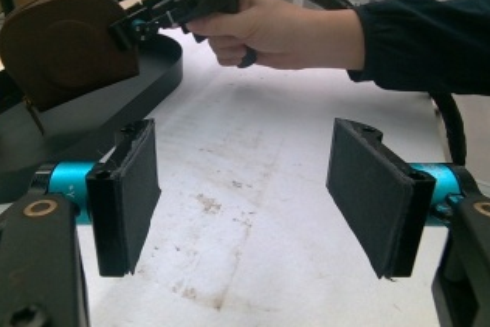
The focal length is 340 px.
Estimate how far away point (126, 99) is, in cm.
36.8
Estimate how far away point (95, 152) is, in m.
0.280
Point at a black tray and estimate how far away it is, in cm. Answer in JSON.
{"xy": [11, 148], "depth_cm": 29.7}
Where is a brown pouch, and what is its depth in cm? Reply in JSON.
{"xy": [62, 58], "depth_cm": 27.7}
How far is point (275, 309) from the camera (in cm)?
19.3
